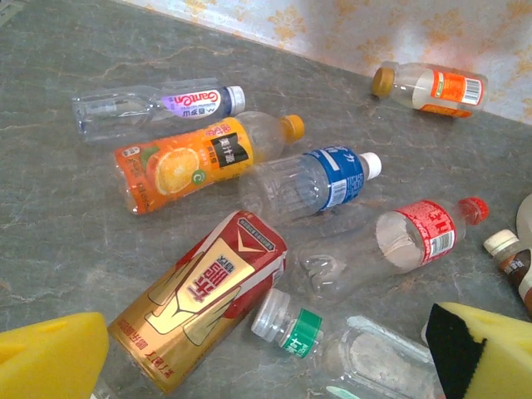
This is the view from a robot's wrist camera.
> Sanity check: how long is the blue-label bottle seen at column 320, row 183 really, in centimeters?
16.4 cm
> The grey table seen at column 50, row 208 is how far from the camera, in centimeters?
30.6 cm
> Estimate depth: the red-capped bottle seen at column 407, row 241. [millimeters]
304 mm
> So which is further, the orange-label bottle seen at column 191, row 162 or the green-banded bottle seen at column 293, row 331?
The orange-label bottle
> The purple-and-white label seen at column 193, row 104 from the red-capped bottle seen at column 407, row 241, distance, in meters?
0.256 m
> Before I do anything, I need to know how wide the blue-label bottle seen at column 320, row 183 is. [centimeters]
6.1 cm
